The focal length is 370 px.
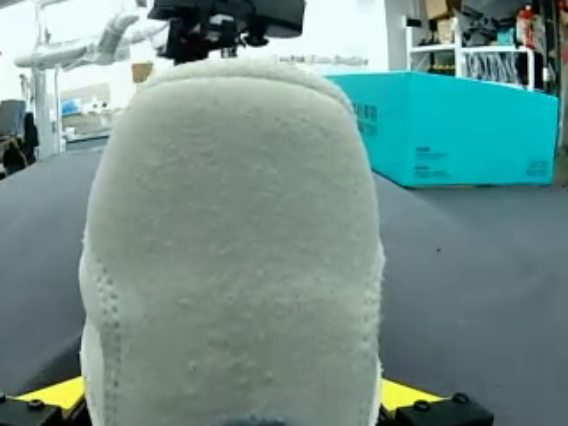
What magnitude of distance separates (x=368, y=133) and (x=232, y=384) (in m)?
0.501

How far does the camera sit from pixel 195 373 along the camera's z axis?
0.193 feet

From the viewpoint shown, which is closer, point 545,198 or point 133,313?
point 133,313

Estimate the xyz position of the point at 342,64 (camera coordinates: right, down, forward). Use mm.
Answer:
(725, -1753, 4129)

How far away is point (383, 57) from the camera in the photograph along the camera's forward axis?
4553 mm

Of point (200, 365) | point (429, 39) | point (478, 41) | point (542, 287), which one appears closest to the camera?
point (200, 365)

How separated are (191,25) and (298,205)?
196 millimetres

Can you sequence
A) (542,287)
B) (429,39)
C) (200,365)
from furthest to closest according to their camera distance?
(429,39)
(542,287)
(200,365)

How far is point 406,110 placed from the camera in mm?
414

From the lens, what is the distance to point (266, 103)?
0.068 meters

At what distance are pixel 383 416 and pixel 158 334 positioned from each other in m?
0.062

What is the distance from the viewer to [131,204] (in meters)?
0.064

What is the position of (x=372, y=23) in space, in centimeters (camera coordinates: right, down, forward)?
(126.0, -255.5, 448.9)

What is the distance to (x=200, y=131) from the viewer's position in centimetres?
6.5

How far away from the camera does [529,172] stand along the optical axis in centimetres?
47.5

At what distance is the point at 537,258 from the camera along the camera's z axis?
0.834 feet

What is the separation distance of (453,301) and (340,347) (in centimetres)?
16.9

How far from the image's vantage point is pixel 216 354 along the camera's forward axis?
2.34 inches

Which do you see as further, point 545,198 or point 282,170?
point 545,198

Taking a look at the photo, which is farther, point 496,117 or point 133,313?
point 496,117

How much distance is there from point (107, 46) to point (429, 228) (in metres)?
1.714

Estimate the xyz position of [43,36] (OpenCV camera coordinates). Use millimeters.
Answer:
(-1235, -990, 1521)
